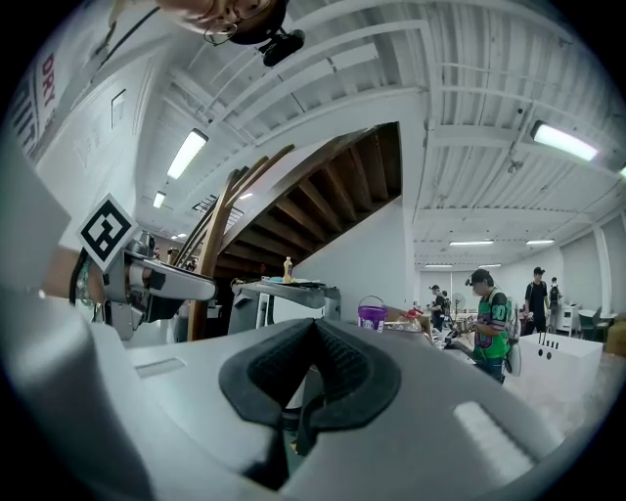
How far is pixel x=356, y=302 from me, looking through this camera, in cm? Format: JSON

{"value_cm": 192.7}

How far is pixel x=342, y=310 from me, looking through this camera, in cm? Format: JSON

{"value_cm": 196.9}

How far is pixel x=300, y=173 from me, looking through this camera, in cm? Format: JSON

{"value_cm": 117.8}

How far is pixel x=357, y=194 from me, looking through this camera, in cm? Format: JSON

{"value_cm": 174.8}

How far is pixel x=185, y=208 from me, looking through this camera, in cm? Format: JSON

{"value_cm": 293.1}

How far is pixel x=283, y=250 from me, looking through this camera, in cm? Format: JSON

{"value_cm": 205.2}

